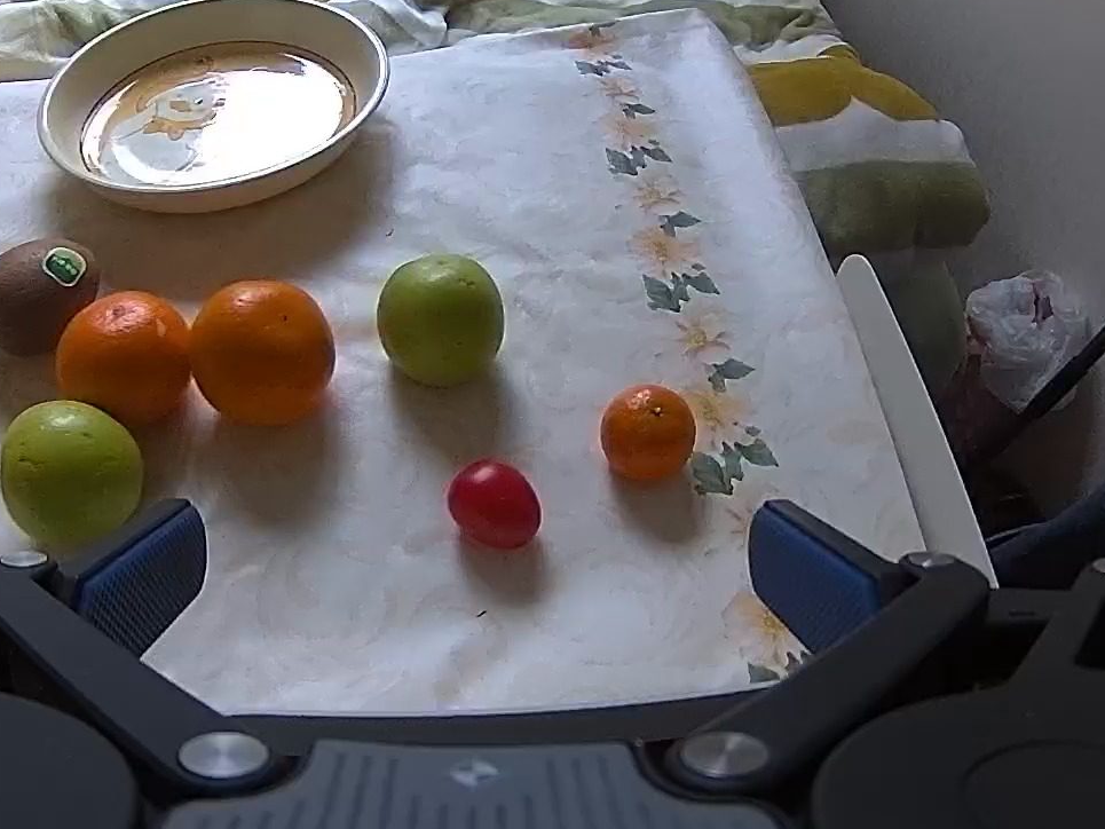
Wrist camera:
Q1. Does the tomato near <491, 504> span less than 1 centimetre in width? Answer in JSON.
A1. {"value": false}

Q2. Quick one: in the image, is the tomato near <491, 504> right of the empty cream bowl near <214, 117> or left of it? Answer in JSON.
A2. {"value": "right"}

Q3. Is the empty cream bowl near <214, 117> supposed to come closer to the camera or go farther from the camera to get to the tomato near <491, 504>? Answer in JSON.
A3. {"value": "closer"}

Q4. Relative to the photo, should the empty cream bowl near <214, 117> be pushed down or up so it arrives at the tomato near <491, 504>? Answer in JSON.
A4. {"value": "down"}

